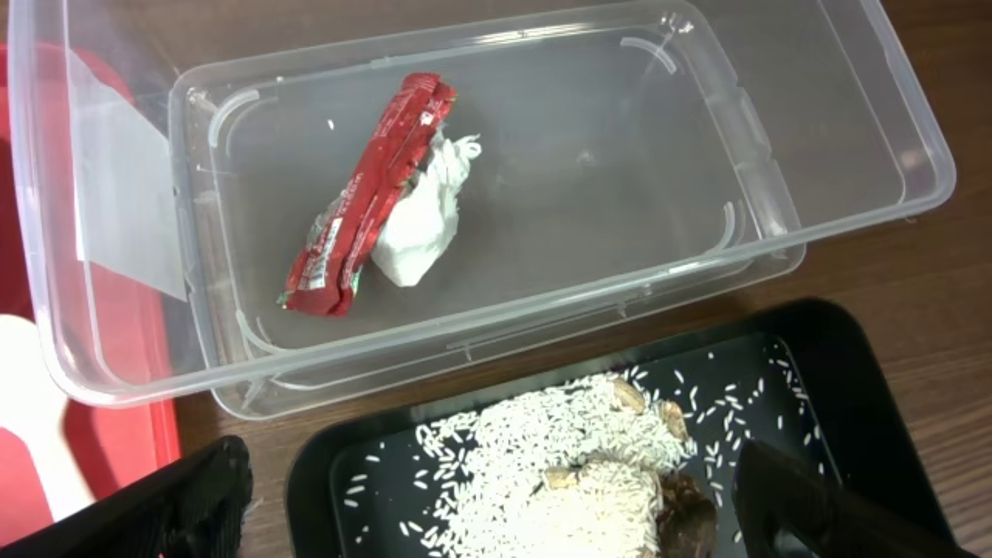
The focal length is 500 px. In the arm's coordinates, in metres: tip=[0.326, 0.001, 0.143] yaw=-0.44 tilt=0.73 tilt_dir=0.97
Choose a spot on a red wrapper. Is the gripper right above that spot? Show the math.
Red wrapper: pixel (321, 284)
Where the gripper would land: (444, 441)
Error right in the image ≈ -0.055 m
Error up in the image ≈ 0.063 m
Image right, in the arm's axes = (cos(yaw), sin(yaw)) = (cos(-0.44), sin(-0.44)) = (0.905, -0.426)
Image up, in the arm's axes = (-sin(yaw), cos(yaw)) = (0.426, 0.905)
Move = error right * image right + error up * image up = -0.055 * (0.905, -0.426) + 0.063 * (0.426, 0.905) = (-0.023, 0.080) m
New position = tip + move = (0.326, 0.001) + (-0.023, 0.080) = (0.303, 0.081) m
Distance to move = sqrt((-0.023)^2 + 0.080^2) = 0.083 m
Lined up (within 0.02 m)? 0.083 >= 0.02, so no
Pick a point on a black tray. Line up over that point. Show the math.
Black tray: pixel (800, 341)
Where the gripper would land: (444, 441)
Error right in the image ≈ 0.184 m
Error up in the image ≈ 0.051 m
Image right, in the arm's axes = (cos(yaw), sin(yaw)) = (cos(-0.44), sin(-0.44)) = (0.905, -0.426)
Image up, in the arm's axes = (-sin(yaw), cos(yaw)) = (0.426, 0.905)
Move = error right * image right + error up * image up = 0.184 * (0.905, -0.426) + 0.051 * (0.426, 0.905) = (0.188, -0.032) m
New position = tip + move = (0.326, 0.001) + (0.188, -0.032) = (0.514, -0.031) m
Distance to move = sqrt(0.188^2 + (-0.032)^2) = 0.191 m
Lined up before the move (within 0.02 m)? 0.191 >= 0.02, so no
